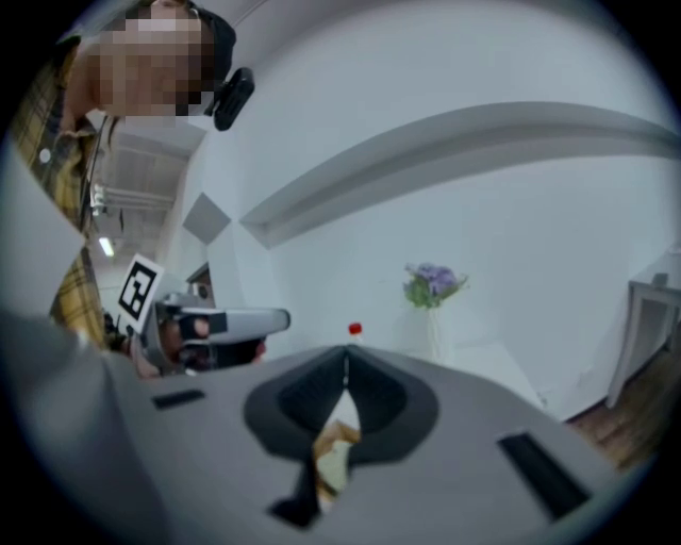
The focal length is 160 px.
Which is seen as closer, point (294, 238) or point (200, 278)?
point (294, 238)

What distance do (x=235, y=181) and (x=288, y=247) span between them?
0.48m

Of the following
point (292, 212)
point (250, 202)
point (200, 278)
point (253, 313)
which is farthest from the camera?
point (200, 278)

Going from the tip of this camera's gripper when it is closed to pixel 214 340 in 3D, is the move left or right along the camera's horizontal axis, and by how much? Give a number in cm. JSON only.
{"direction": "left", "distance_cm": 11.4}

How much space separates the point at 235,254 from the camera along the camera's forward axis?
2.168 ft

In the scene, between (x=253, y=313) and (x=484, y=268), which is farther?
(x=484, y=268)

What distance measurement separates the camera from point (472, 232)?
1.419 feet

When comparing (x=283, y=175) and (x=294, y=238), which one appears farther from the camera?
(x=294, y=238)

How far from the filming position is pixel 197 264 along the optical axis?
43.65 inches

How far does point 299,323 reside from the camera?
0.77m

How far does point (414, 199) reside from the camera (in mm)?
506

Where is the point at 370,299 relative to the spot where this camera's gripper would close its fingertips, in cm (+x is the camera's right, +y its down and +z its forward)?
(11.1, 6.6, 49.5)

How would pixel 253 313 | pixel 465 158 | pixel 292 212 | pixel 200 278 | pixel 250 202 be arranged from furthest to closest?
pixel 200 278 → pixel 292 212 → pixel 250 202 → pixel 465 158 → pixel 253 313

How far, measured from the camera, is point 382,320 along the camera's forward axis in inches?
23.07

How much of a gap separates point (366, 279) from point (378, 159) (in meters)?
0.45

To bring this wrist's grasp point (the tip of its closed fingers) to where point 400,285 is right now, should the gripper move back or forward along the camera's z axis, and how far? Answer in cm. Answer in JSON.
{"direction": "forward", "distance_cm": 44.3}

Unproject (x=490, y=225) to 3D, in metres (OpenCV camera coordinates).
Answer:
(0.476, -0.141, 0.405)

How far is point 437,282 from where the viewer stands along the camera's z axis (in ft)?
1.08

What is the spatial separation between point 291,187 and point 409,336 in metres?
0.72

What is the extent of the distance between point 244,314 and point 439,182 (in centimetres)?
63.2

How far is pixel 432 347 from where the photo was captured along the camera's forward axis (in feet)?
1.15

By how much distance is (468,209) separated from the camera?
432 mm

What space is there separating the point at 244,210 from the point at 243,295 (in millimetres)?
396

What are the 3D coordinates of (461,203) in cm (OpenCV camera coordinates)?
(38.9, -21.4, 44.0)

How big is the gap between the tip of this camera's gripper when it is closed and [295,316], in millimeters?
735

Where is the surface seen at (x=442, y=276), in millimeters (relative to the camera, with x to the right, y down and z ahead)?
(221, 18, 327)

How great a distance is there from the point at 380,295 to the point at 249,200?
704 millimetres
